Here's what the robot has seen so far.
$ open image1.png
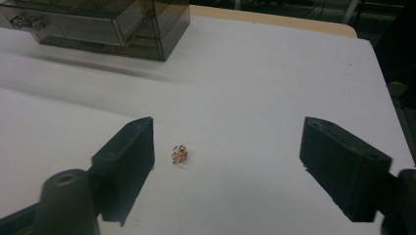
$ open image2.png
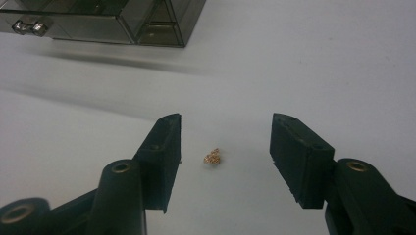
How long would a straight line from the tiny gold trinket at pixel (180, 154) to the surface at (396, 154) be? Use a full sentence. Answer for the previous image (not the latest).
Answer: The actual distance between the tiny gold trinket at pixel (180, 154) and the surface at (396, 154) is close to 8.7 in.
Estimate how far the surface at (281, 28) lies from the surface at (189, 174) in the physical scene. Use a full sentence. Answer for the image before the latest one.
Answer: The segment joining the surface at (189, 174) and the surface at (281, 28) has a length of 12.5 in.
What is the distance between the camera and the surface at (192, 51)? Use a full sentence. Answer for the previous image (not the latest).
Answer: The surface at (192, 51) lies at roughly 13.5 in from the camera.
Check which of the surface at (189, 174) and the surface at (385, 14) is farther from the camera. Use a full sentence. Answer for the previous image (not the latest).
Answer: Measured from the camera, the farther of the surface at (189, 174) and the surface at (385, 14) is the surface at (385, 14).
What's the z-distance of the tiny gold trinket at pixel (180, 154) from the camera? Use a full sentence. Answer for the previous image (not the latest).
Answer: The tiny gold trinket at pixel (180, 154) sits 8.5 in from the camera.
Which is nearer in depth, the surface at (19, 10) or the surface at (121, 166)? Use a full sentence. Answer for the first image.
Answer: Of the surface at (121, 166) and the surface at (19, 10), the one nearer the lens is the surface at (121, 166).
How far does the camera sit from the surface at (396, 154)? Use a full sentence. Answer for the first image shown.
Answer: The distance between the lens and the surface at (396, 154) is 8.5 in.
